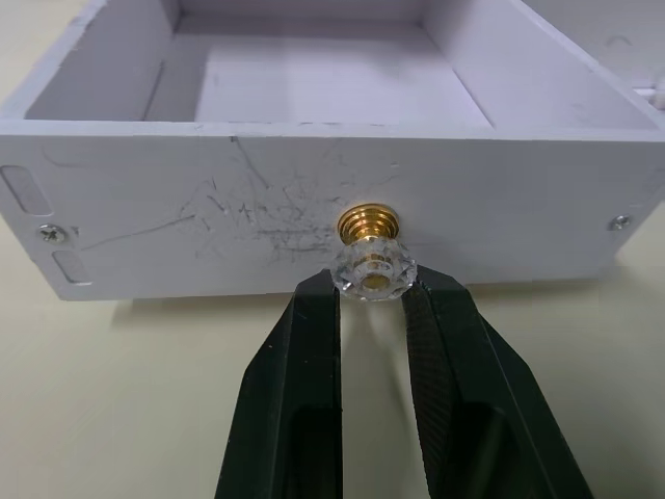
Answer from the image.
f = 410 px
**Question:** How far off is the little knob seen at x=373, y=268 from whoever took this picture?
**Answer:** 0.080 metres

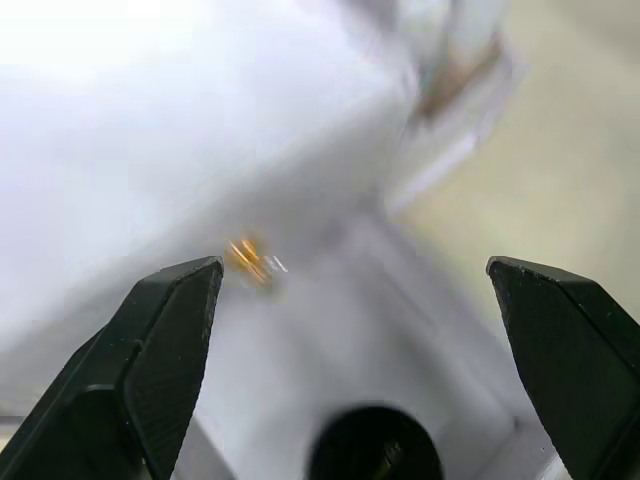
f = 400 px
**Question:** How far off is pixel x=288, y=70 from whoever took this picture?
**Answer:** 0.143 metres

